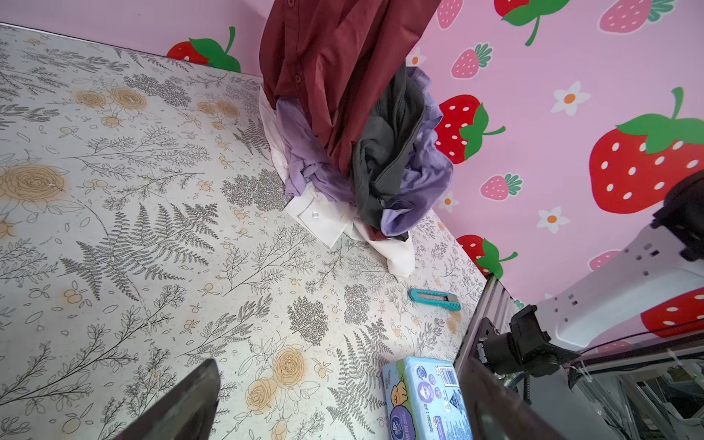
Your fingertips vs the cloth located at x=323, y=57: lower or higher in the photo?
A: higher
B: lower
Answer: B
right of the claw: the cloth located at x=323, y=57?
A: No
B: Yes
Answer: A
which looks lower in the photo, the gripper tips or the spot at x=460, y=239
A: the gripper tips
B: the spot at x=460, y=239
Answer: A
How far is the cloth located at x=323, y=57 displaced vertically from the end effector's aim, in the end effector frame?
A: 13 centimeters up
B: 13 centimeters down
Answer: A
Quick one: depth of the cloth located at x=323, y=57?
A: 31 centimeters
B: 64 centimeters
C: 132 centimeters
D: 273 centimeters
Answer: A
